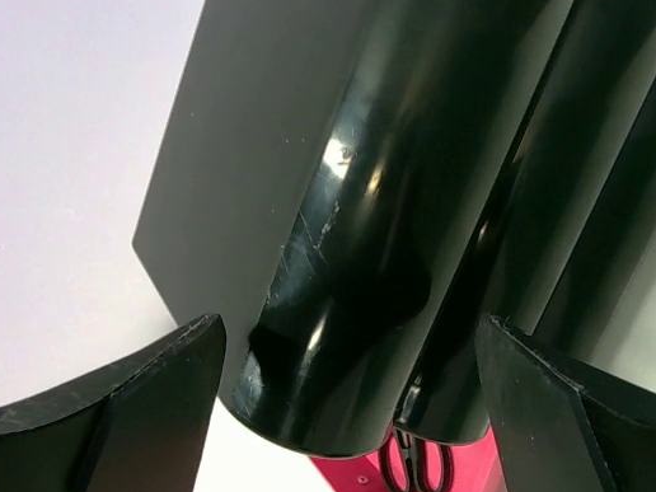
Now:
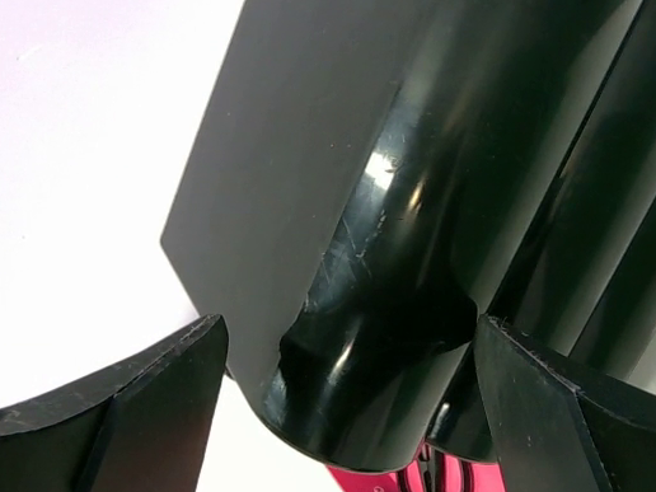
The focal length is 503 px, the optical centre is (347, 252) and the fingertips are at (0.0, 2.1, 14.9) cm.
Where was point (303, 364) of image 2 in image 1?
[274, 357]
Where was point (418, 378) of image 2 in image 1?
[383, 363]
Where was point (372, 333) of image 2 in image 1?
[337, 320]
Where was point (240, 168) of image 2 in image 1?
[204, 167]
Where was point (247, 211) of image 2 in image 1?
[210, 209]
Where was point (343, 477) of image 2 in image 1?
[325, 467]
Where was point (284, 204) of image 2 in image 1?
[245, 200]
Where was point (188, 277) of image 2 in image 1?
[160, 278]
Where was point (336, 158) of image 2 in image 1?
[292, 153]
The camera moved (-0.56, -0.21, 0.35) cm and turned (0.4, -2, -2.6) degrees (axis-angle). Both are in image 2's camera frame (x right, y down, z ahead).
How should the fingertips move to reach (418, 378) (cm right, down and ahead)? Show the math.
Match in image 1: (383, 363)
Lens distortion: small
Without the rotation = (383, 363) rotated by (-0.4, 2, 2.6) degrees = (396, 369)
Parallax in x = 396 - 418 = -22 px
Pixels from centre = 396 - 347 = 49 px
Depth = (focal length · move right - pixels from centre · move ahead) / parallax = (503 · (-0.56) - 49 · 0.35) / (-22) = (-281.68 - 17.15) / (-22) = -298.83 / (-22) = 13.6 cm
Right of the camera = (x - centre x) · depth / focal length = (418 - 347) · 13.6 / 503 = 1.9 cm
Down from the camera = (y - centre y) · depth / focal length = (378 - 252) · 13.6 / 503 = 3.4 cm
From the fingertips = (right, down, depth) - fingertips = (1.9, 3.4, 13.6) - (0.0, 2.1, 14.9) = (1.9, 1.3, -1.3) cm
Between the fingers? yes
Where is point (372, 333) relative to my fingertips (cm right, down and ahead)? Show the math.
Match in image 1: (337, 320)
Lens distortion: small
Without the rotation = (337, 320) rotated by (-0.4, 2, 2.6) degrees = (351, 323)
Parallax in x = 351 - 372 = -21 px
Pixels from centre = 351 - 347 = 4 px
Depth = (focal length · move right - pixels from centre · move ahead) / parallax = (503 · (-0.56) - 4 · 0.35) / (-21) = (-281.68 - 1.4) / (-21) = -283.08 / (-21) = 13.5 cm
Right of the camera = (x - centre x) · depth / focal length = (372 - 347) · 13.5 / 503 = 0.7 cm
Down from the camera = (y - centre y) · depth / focal length = (333 - 252) · 13.5 / 503 = 2.2 cm
From the fingertips = (right, down, depth) - fingertips = (0.7, 2.2, 13.5) - (0.0, 2.1, 14.9) = (0.7, 0.1, -1.4) cm
Between the fingers? yes
